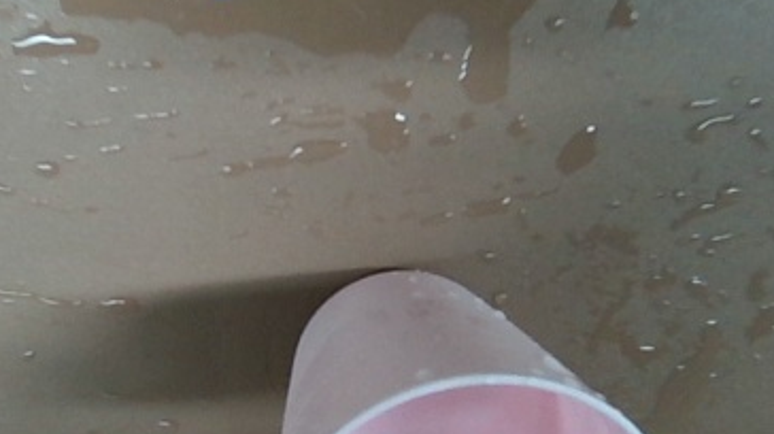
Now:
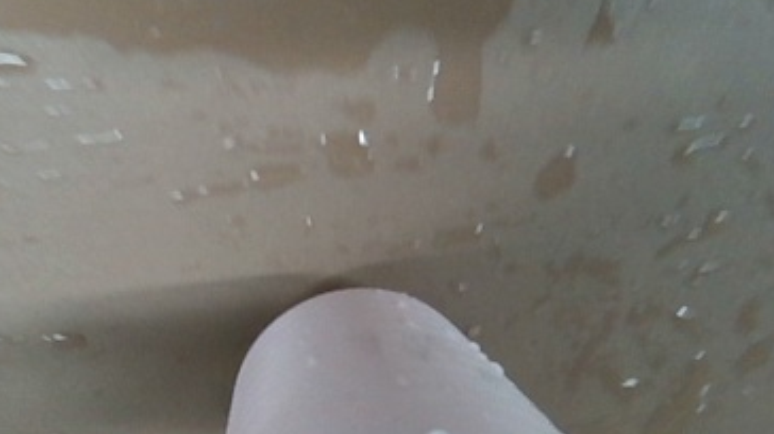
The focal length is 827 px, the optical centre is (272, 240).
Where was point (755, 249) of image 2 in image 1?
[764, 221]
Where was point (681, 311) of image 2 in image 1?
[695, 279]
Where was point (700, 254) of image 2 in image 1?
[712, 225]
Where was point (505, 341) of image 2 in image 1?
[530, 306]
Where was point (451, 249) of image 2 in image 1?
[480, 220]
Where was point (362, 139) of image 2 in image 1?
[399, 115]
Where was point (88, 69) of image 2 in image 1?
[147, 50]
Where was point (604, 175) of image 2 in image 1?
[623, 150]
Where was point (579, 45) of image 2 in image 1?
[600, 29]
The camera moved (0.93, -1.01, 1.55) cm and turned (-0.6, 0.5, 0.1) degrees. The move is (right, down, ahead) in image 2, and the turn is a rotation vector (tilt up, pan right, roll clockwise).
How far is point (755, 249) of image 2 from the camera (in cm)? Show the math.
Same point in image 1: (764, 221)
Lens distortion: small
Corrected for the turn = (764, 221) rotated by (0.6, -0.5, -0.1) degrees = (754, 212)
Parallax in y = 212 - 249 = -37 px
Pixels from centre = 212 - 240 = -28 px
Depth = (focal length · move down - pixels from centre · move ahead) / parallax = (827 · (-1.01) - (-28) · 1.55) / (-37) = (-835.27 - (-43.4)) / (-37) = -791.87 / (-37) = 21.4 cm
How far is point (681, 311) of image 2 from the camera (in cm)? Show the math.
Same point in image 1: (695, 279)
Lens distortion: small
Corrected for the turn = (695, 279) rotated by (0.6, -0.5, -0.1) degrees = (686, 269)
Parallax in y = 269 - 311 = -42 px
Pixels from centre = 269 - 240 = 29 px
Depth = (focal length · move down - pixels from centre · move ahead) / parallax = (827 · (-1.01) - 29 · 1.55) / (-42) = (-835.27 - 44.95) / (-42) = -880.22 / (-42) = 21.0 cm
